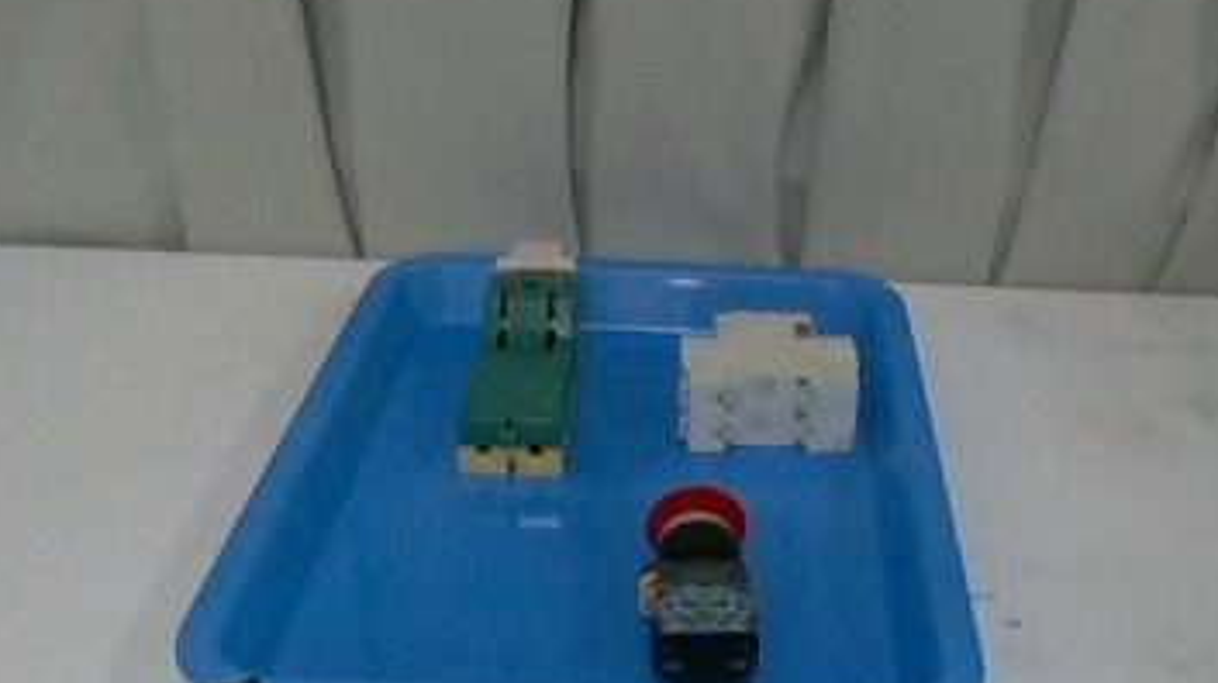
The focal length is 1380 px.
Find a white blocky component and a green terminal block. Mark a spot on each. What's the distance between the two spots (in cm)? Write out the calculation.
White blocky component: pixel (771, 381), depth ≈ 59.2 cm
Green terminal block: pixel (519, 398), depth ≈ 58.5 cm
Difference across the image ≈ 10.7 cm
Depth difference = 59.2 - 58.5 = 0.7 cm
Distance = sqrt(difference across the image^2 + depth difference^2) = sqrt(10.7^2 + 0.7^2) = 10.7 cm
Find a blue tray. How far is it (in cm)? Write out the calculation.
Position in the image: (401, 595)
Edge pixels: (258, 481), (951, 519)
Span in the image = sqrt((951 - 258)^2 + (519 - 481)^2) = 694 px
True span ≈ 26.2 cm
Depth = focal length * true span / span in the image = 1380 * 26.2 / 694 = 52.1 cm
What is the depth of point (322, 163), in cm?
70.3
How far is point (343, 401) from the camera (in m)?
0.586
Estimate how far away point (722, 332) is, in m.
0.620
